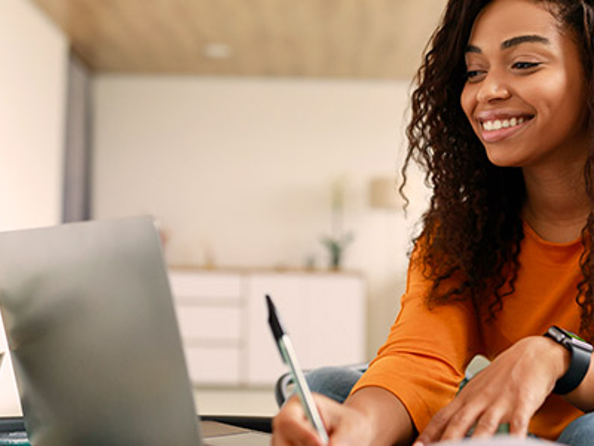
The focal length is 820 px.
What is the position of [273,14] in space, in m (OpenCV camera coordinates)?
(-0.14, -1.23, 4.83)

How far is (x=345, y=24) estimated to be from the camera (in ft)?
16.5

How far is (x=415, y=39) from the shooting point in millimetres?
5315

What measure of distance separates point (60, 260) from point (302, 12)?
13.8 feet

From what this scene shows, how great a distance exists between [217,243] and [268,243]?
40 centimetres

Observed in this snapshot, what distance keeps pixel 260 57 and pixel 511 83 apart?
16.0ft

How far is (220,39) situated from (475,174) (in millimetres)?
4314

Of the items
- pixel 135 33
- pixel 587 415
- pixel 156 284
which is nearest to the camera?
pixel 156 284

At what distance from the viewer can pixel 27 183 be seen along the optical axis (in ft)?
15.3

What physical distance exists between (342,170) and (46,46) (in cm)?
256

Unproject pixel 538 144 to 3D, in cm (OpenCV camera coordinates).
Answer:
(33, -11, 112)

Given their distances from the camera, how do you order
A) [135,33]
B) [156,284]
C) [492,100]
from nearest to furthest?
[156,284], [492,100], [135,33]

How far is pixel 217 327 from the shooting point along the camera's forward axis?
5855mm

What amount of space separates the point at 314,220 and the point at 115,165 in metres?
1.65

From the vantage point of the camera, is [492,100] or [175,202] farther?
[175,202]

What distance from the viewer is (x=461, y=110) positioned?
1.31 metres

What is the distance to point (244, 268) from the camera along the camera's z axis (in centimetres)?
623

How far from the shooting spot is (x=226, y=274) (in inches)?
232

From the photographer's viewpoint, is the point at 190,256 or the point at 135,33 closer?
the point at 135,33

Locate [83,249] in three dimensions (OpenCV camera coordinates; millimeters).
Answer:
(-194, 24, 749)

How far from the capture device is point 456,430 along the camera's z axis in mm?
826

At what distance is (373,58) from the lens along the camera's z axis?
5.84 meters

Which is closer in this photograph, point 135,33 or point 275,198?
point 135,33
